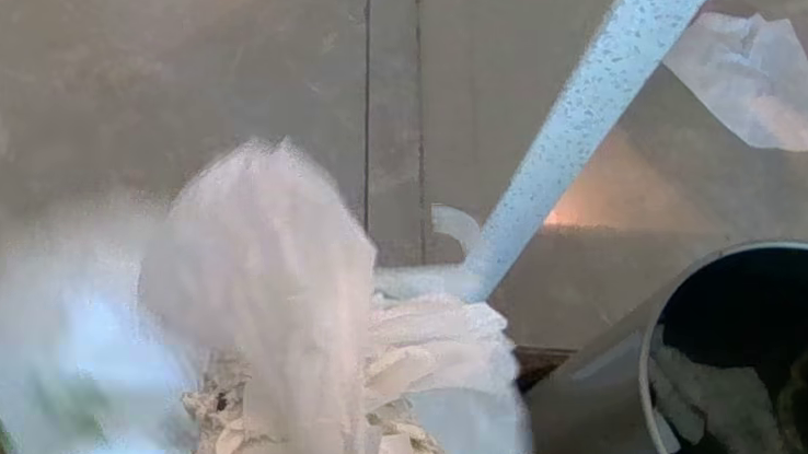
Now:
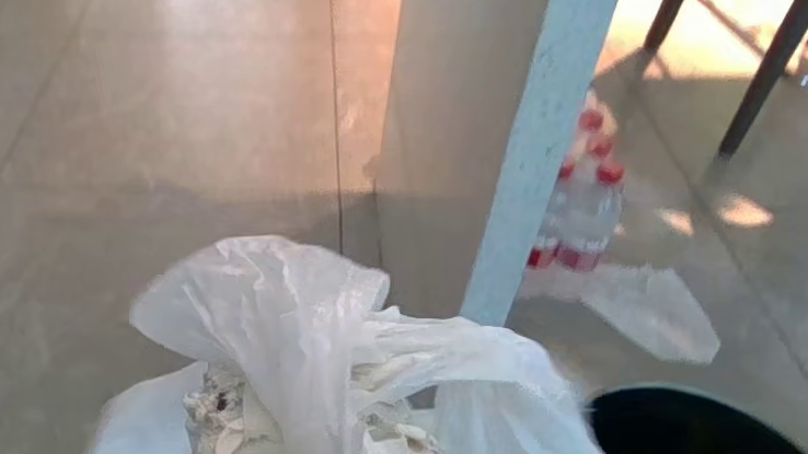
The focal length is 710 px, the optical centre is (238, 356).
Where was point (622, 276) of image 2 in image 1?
[723, 30]
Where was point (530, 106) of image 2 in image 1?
out of view
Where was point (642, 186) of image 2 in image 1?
out of view
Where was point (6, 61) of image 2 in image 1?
out of view
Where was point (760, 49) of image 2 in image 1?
out of view
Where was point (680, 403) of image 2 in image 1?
out of view
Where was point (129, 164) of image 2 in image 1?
out of view
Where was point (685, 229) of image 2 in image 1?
out of view
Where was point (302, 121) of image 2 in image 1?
out of view
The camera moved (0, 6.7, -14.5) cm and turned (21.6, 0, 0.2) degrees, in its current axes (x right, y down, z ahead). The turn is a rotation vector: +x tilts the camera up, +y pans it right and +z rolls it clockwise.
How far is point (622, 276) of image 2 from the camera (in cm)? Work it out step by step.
Same point in image 1: (723, 30)
Lens distortion: small
Without the rotation = (723, 30) rotated by (-21.6, 0, -0.2) degrees = (679, 317)
Disparity in x = 679 − 622 = 57 px
Pixels from centre = 679 − 238 = 441 px
Depth = (focal length × move right − pixels from centre × move ahead) ÷ disparity = (710 × 0 − 441 × (-14.5)) ÷ 57 = (0 − (-6394.5)) ÷ 57 = 6394.5 ÷ 57 = 112.2 cm
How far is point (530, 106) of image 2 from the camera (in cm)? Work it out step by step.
Same point in image 1: out of view, so can't triangulate
Depth by eye ≈ 46.5 cm
